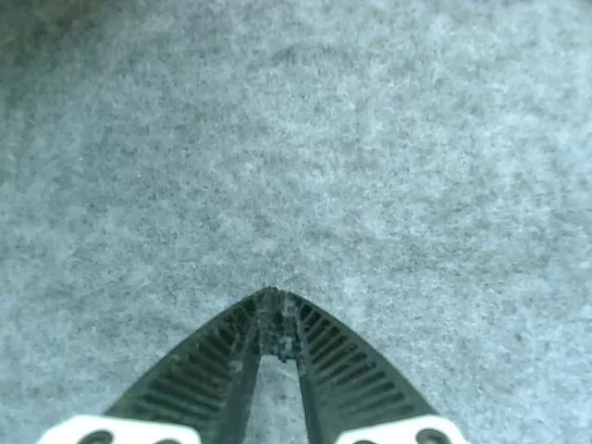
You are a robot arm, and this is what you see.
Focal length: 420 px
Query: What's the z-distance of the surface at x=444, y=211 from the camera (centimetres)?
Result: 14.0
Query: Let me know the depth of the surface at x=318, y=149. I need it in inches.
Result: 5.7
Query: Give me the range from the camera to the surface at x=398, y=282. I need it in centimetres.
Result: 13.7
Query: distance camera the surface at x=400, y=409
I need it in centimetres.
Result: 8.4
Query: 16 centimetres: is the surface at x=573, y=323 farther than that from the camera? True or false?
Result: False
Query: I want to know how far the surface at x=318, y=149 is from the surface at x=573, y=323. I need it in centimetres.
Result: 9.9
